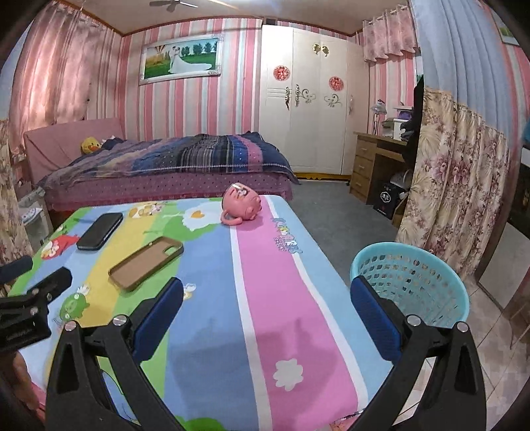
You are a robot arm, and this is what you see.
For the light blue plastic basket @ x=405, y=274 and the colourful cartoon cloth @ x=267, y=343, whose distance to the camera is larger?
the light blue plastic basket
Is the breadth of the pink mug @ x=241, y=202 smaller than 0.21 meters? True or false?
true
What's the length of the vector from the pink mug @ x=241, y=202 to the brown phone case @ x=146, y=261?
approx. 0.236 meters
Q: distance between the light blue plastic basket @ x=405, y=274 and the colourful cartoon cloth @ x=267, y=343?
approx. 0.355 meters
